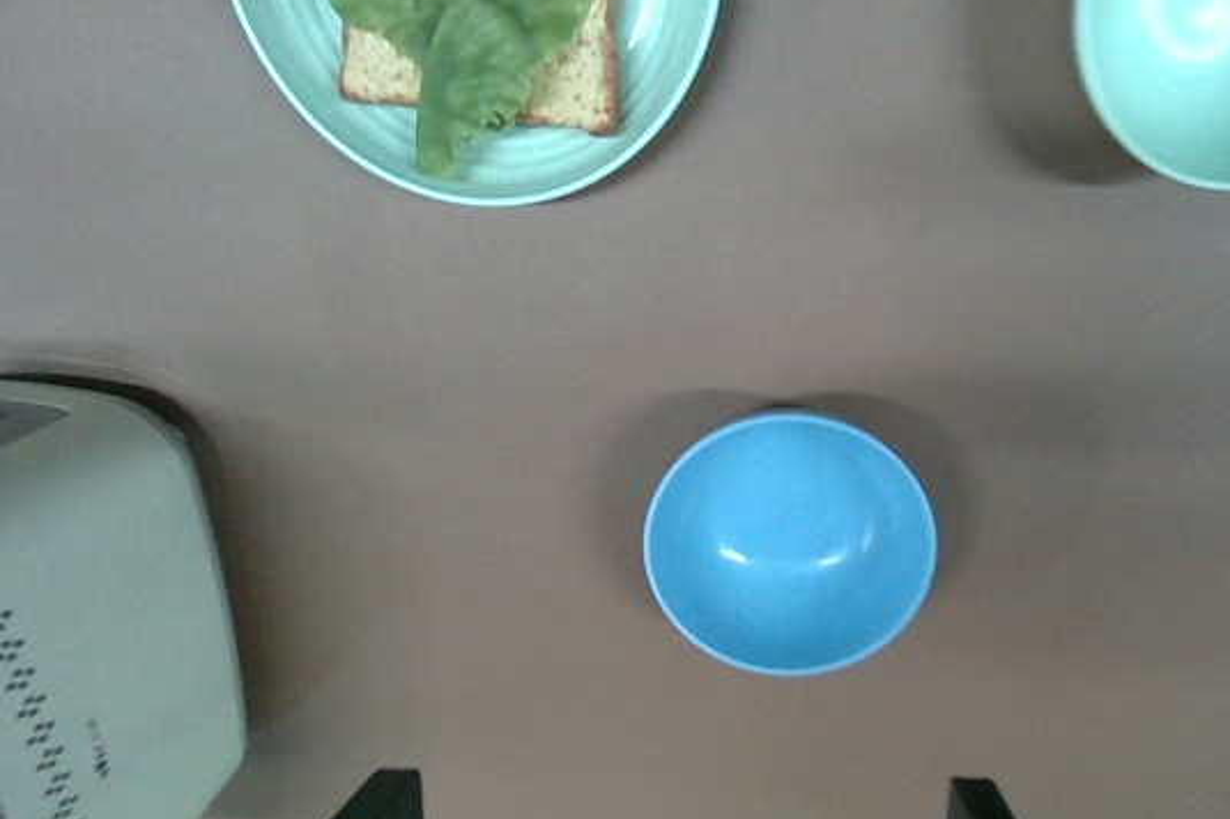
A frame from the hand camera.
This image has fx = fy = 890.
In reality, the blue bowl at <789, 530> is 0.133 m wide.
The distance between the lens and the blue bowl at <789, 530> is 0.459 m.
